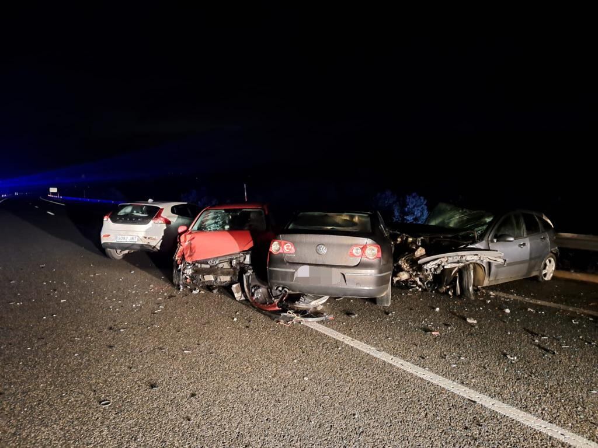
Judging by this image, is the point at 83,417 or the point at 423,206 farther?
the point at 423,206

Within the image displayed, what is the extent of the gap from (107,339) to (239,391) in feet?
7.03

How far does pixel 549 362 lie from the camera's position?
428 centimetres

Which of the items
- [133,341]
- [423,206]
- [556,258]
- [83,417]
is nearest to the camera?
[83,417]

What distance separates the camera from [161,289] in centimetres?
720

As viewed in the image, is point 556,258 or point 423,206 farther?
point 423,206

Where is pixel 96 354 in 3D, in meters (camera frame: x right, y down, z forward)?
(-2.20, 1.42, 4.46)

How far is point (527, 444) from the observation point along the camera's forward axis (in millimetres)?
2949

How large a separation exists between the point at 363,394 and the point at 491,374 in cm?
136

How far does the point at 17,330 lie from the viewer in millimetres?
5148

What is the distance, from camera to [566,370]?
410 centimetres

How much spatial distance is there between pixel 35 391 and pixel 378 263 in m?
3.90

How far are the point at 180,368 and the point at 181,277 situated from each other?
2.81m

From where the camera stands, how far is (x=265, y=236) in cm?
686

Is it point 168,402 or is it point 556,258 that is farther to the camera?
point 556,258

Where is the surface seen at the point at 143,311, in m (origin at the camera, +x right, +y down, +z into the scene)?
(-2.25, 1.27, 5.96)

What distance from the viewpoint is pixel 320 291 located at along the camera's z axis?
17.8 ft

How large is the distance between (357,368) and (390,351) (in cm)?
62

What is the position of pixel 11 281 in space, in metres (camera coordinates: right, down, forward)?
(-5.40, 1.08, 7.73)

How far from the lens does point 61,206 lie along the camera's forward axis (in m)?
32.8

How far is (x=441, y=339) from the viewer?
194 inches

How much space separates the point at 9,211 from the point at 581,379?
32070 millimetres

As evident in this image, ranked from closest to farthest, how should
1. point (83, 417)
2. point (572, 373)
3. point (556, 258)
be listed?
point (83, 417), point (572, 373), point (556, 258)
